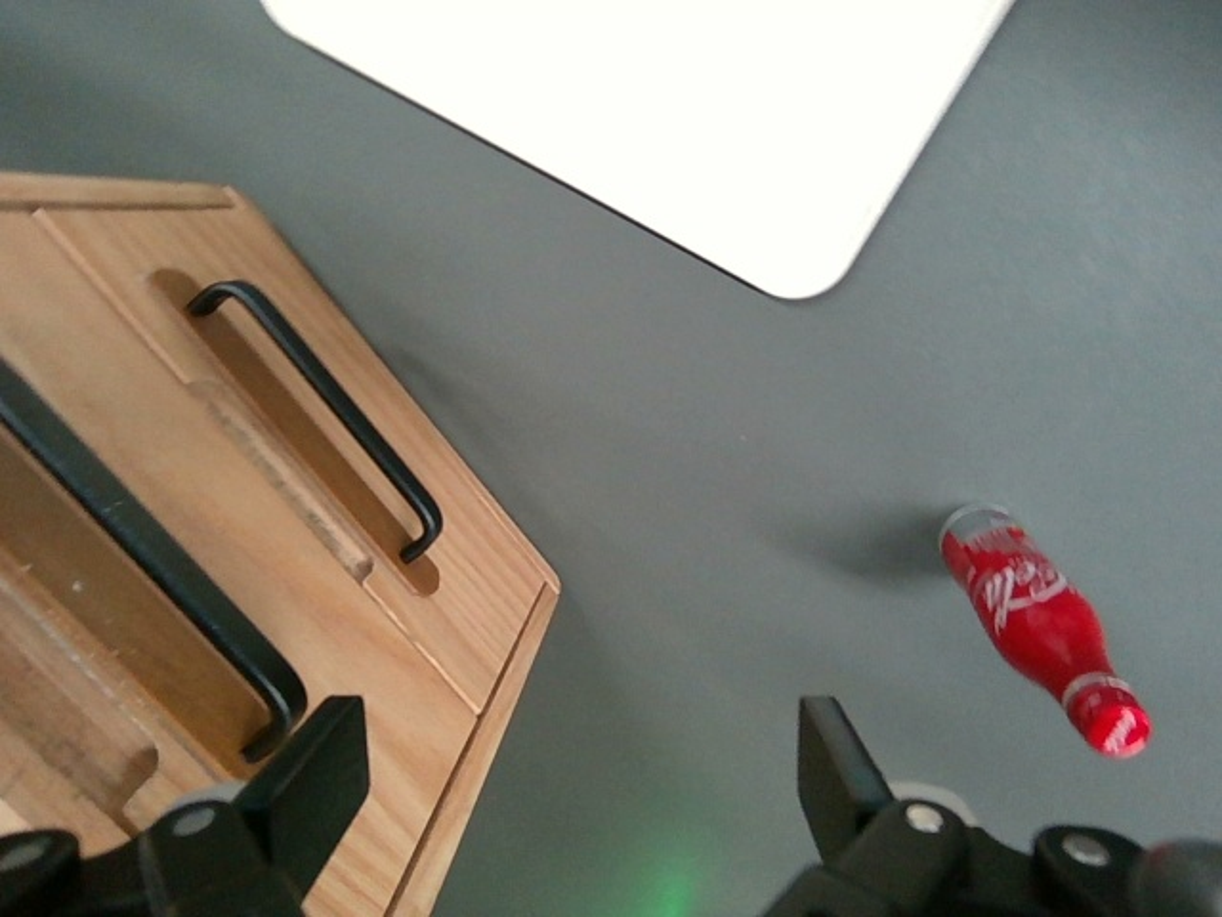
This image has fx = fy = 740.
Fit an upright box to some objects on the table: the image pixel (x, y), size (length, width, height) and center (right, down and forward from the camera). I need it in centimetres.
red coca-cola bottle: [1032, 614], [4.3, 3.7, 19.1], [22.5, 7.8, 40.0] cm

